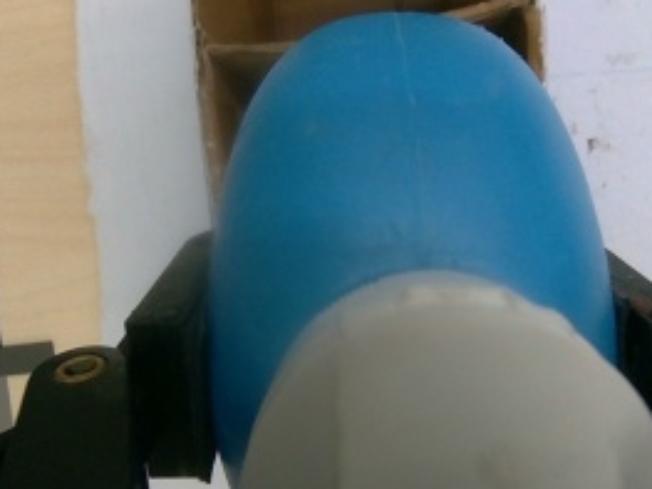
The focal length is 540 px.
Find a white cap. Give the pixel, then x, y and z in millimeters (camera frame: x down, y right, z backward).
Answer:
(454, 415), at (15, 11, -48)

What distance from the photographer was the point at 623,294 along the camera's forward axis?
7.9 cm

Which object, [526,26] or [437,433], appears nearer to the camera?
[437,433]

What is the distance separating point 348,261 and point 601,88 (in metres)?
0.30

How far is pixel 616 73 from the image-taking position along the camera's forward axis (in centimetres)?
30.3

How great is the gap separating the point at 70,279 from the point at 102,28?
16.4 cm

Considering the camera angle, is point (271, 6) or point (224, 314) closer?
point (224, 314)

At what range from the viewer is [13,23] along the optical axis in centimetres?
34.8

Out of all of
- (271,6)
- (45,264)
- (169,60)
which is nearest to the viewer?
(271,6)

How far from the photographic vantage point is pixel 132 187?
0.34 meters

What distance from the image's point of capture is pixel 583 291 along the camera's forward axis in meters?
0.07

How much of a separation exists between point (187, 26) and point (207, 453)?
30.2 cm

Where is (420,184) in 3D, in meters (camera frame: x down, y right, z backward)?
(-0.007, 0.011, -0.065)

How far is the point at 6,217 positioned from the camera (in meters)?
0.36

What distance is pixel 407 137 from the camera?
0.07 metres

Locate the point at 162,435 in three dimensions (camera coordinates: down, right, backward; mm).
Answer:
(26, -22, -75)

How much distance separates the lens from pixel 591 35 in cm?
30.1

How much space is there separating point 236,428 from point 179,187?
281 millimetres
